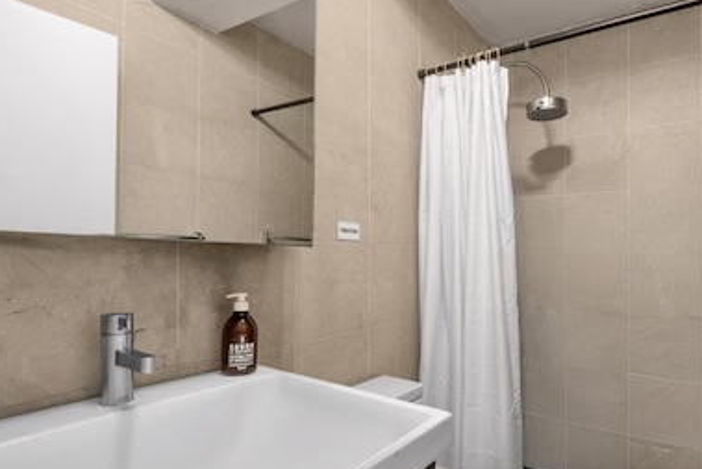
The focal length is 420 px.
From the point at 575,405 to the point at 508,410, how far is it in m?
0.57

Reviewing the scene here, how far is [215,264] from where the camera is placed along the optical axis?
3.39 ft

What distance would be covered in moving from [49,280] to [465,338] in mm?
1137

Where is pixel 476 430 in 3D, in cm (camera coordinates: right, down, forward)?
(46, 71, 141)

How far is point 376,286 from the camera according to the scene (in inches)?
55.3

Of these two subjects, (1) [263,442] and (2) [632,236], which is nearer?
(1) [263,442]

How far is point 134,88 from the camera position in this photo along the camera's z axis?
0.91 metres

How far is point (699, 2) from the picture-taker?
1060mm

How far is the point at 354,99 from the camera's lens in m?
1.35

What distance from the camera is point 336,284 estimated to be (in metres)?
1.26

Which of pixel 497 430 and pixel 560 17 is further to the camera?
pixel 560 17

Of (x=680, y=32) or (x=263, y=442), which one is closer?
(x=263, y=442)

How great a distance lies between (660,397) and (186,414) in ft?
5.61

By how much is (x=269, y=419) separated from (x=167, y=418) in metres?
0.17

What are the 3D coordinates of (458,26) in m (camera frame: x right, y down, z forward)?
(0.51, -0.92, 1.90)

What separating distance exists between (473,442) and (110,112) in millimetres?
1396

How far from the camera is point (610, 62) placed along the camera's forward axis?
1.70m

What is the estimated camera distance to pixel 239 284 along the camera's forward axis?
1.07 meters

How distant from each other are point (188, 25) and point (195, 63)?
0.24 feet

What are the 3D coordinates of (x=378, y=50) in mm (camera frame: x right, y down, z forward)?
(117, -598, 1454)

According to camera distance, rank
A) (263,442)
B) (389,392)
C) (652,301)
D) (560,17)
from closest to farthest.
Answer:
(263,442) < (389,392) < (652,301) < (560,17)

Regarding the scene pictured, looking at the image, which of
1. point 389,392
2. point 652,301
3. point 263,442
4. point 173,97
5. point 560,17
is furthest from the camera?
point 560,17

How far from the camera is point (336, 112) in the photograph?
1.28 m
